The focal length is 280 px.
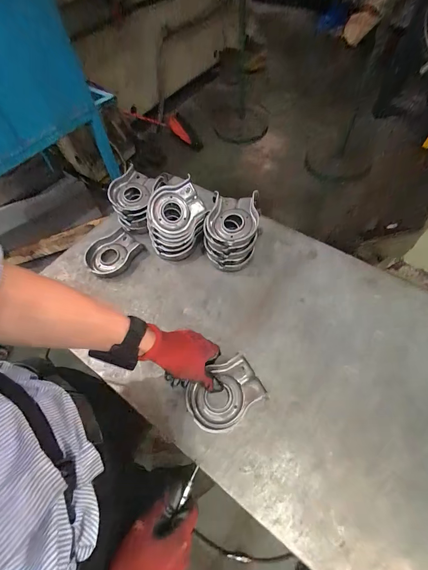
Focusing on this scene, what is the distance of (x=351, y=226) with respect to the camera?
159.7cm

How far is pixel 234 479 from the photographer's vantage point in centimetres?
41.6

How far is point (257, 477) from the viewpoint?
16.39 inches

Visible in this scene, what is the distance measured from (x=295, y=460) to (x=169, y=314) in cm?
32.9

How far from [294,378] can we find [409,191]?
145.0 centimetres

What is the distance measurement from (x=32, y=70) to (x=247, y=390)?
4.452 feet

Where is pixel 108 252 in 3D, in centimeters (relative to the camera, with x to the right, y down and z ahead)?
(-24.5, -7.5, 64.9)

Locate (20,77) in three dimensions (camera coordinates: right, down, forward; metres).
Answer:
(-0.757, -0.810, 1.093)

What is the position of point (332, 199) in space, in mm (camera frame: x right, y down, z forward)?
(654, -472, 1543)

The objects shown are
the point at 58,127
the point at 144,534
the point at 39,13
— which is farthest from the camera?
the point at 58,127

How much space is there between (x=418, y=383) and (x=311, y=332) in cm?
19.4

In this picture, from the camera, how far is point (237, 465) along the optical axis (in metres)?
0.425

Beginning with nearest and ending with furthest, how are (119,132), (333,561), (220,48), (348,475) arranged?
(333,561), (348,475), (119,132), (220,48)

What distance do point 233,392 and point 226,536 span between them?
0.824 metres

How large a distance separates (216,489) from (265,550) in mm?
232

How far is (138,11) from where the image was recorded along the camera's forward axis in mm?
1462

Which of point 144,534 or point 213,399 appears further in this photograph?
point 213,399

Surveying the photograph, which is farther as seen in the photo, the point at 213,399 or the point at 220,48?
the point at 220,48

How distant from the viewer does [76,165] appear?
69.63 inches

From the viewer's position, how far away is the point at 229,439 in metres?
0.438

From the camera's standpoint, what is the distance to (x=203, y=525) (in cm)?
95.4

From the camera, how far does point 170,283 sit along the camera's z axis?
605mm
